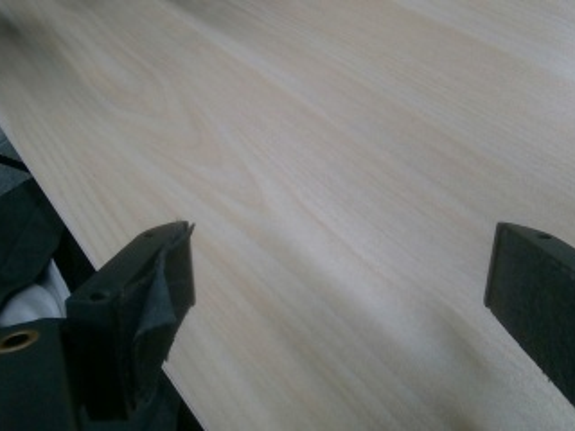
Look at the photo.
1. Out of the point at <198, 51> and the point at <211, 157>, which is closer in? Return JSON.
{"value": "point at <211, 157>"}
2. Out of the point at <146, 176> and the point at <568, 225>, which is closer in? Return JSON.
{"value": "point at <568, 225>"}
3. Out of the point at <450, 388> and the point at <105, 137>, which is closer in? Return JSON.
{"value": "point at <450, 388>"}
